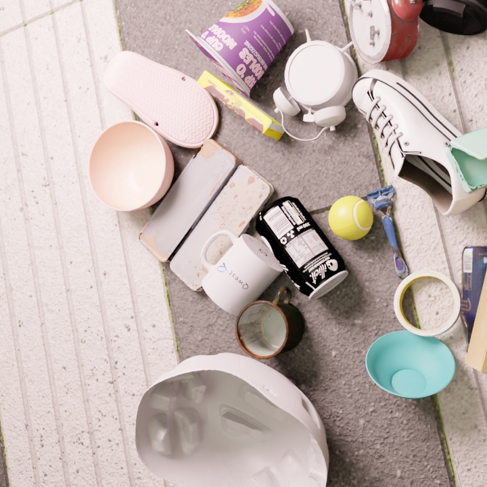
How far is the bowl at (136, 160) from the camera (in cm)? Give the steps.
Edges: (130, 120), (130, 212)
Real size across the view ≈ 15.2 cm
Size in the image = 212 − 120 = 92 px
Focal length ≈ 620 px
Distance from the camera = focal length × real size ÷ size in the image = 620 × 15.2 ÷ 92 = 102.4 cm
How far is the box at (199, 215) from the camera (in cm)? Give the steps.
Edges: (247, 166), (171, 270)
Real size across the view ≈ 21.1 cm
Size in the image = √((247 − 171)² + (270 − 166)²) = 129 px
Distance from the camera = focal length × real size ÷ size in the image = 620 × 21.1 ÷ 129 = 101.4 cm
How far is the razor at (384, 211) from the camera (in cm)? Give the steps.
Edges: (374, 190), (408, 273)
Real size across the view ≈ 13.3 cm
Size in the image = √((408 − 374)² + (273 − 190)²) = 90 px
Distance from the camera = focal length × real size ÷ size in the image = 620 × 13.3 ÷ 90 = 91.6 cm
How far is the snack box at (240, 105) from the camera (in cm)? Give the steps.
Edges: (201, 75), (282, 136)
Real size across the view ≈ 16.0 cm
Size in the image = √((282 − 201)² + (136 − 75)²) = 101 px
Distance from the camera = focal length × real size ÷ size in the image = 620 × 16.0 ÷ 101 = 98.2 cm
